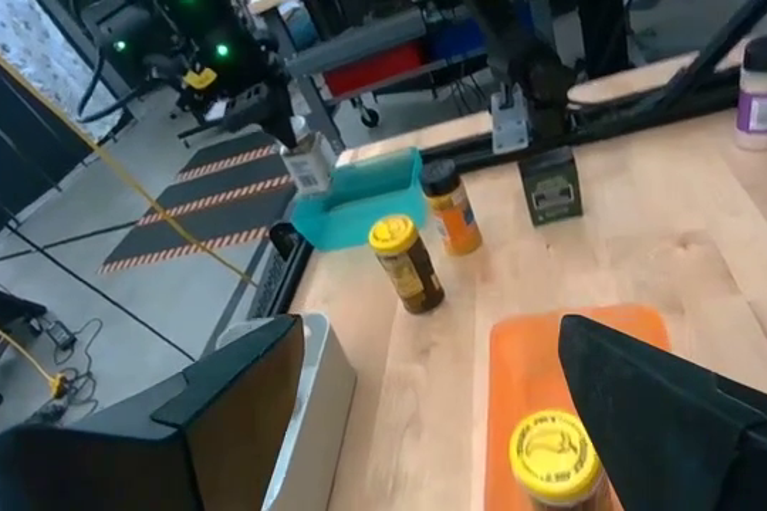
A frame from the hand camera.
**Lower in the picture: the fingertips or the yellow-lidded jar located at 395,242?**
the fingertips

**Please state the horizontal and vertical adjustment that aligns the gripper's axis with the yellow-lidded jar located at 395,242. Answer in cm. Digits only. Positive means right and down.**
(-0.7, 8.2)

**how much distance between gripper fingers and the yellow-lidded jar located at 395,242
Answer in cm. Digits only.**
34.4

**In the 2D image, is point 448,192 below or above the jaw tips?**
above

